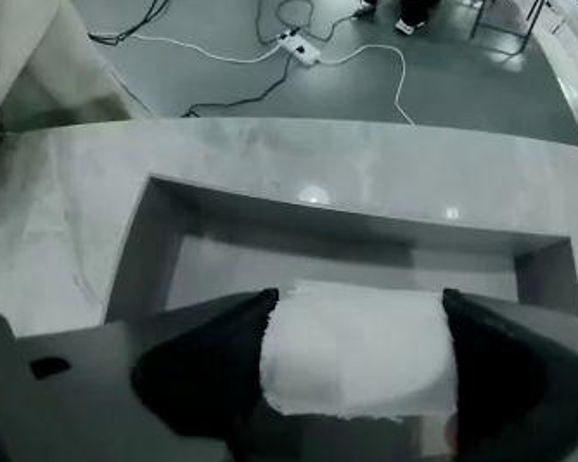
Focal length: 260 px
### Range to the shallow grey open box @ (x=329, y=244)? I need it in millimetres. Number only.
161

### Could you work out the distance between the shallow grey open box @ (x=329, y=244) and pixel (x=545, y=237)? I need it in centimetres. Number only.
13.1

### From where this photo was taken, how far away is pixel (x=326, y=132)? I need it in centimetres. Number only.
18.3

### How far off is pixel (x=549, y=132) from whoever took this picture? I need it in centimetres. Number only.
91.1

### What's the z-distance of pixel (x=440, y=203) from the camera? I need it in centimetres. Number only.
16.8

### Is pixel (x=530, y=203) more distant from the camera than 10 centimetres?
Yes.

